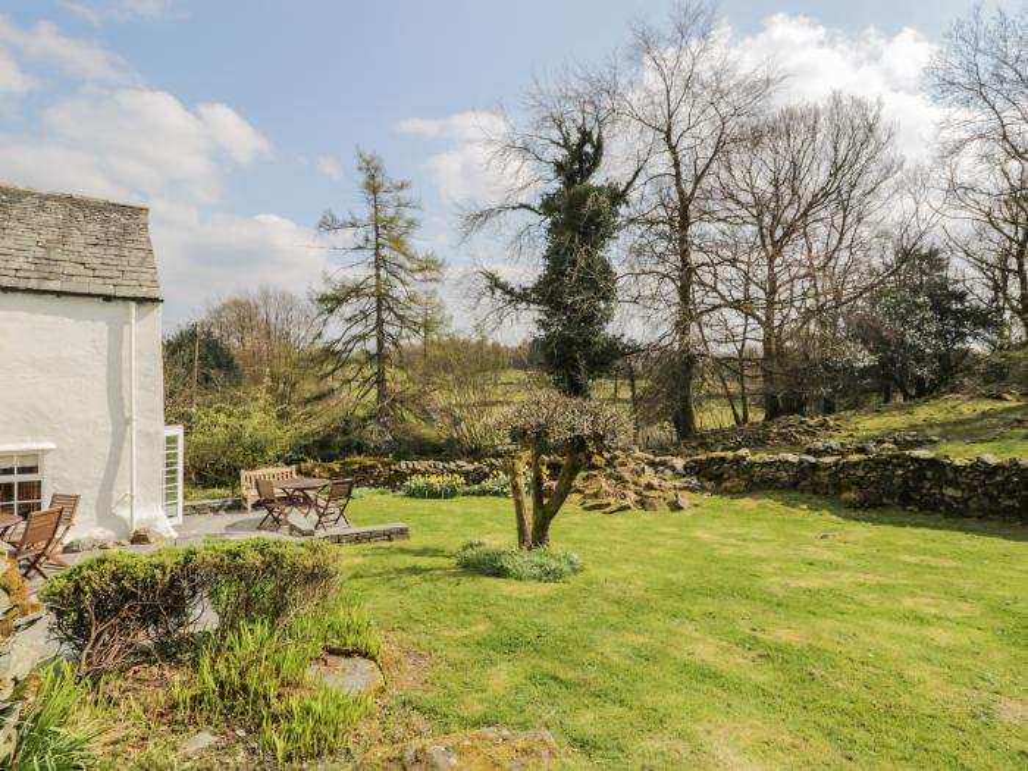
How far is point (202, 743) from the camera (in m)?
3.521
